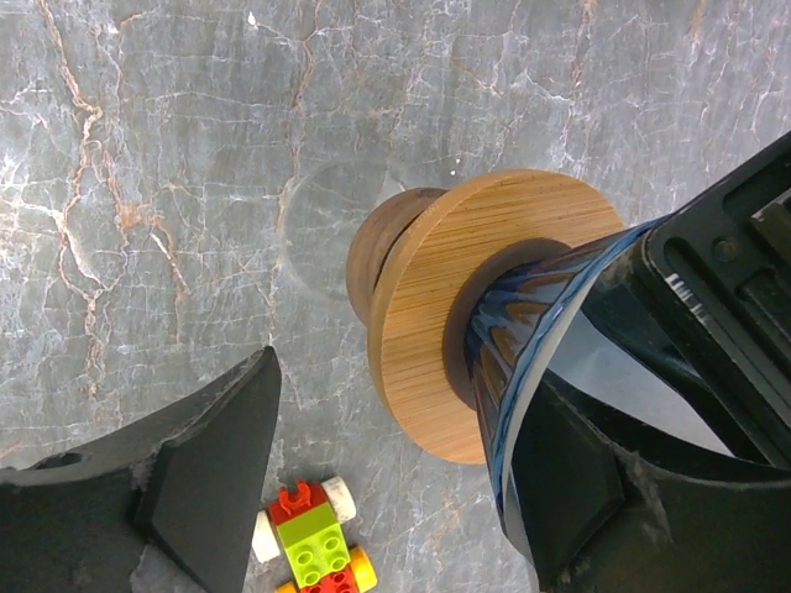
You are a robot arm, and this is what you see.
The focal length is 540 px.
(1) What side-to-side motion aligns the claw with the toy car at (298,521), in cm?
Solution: Probably 5.1 centimeters left.
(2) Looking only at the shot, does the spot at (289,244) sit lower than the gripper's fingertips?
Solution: No.
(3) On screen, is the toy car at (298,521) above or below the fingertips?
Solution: In the frame, the toy car at (298,521) is below the fingertips.
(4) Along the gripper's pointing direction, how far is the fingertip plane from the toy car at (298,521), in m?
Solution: I'd say 0.009 meters.
